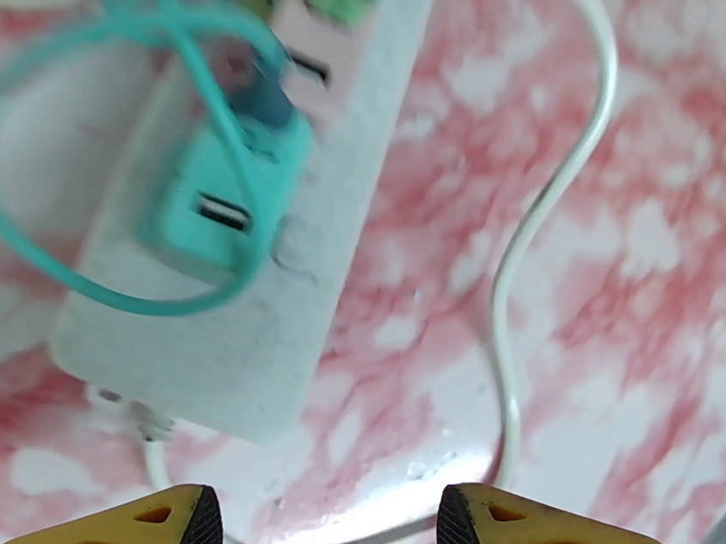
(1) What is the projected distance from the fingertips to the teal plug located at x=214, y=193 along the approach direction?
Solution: 2.2 in
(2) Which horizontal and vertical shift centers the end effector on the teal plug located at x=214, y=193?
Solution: left by 0.7 in; up by 1.2 in
